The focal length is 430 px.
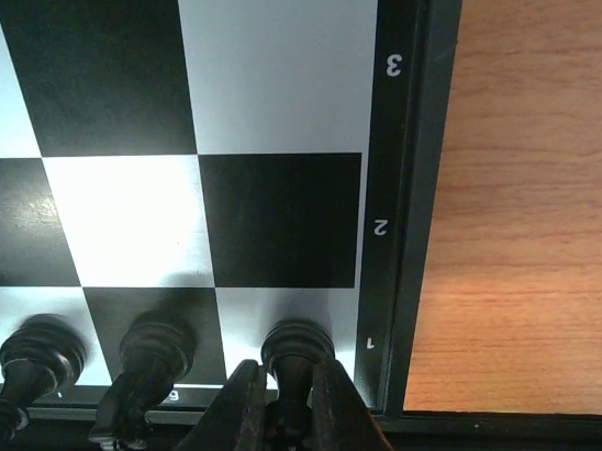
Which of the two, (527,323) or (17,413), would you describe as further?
(527,323)

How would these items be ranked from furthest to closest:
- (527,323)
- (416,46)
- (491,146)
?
(527,323) > (491,146) > (416,46)

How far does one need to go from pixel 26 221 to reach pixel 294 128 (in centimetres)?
6.1

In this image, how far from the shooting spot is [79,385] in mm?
114

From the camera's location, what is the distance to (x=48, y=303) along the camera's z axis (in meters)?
0.100

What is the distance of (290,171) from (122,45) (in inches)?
1.46

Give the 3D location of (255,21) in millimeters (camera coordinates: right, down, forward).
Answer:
(-8, -34, 72)

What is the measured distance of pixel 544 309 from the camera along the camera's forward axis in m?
0.119

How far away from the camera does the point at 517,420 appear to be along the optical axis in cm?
16.5

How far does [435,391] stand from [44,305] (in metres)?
0.114

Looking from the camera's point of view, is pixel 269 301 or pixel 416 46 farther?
pixel 269 301

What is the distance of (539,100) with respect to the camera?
0.304ft

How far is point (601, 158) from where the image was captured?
9.8 cm

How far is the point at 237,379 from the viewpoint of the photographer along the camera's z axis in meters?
0.079

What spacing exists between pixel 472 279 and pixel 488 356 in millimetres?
29

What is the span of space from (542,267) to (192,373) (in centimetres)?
9.5

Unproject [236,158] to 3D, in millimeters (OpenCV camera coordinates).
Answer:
(-12, -13, 83)

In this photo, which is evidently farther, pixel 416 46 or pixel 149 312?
pixel 149 312

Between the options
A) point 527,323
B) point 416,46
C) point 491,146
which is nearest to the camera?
point 416,46

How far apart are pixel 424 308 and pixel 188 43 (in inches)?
3.50

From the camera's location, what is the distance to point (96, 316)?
10.2cm

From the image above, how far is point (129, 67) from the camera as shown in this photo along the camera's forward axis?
75 millimetres

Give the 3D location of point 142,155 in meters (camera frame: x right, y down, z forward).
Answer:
(-0.031, -0.014, 0.083)
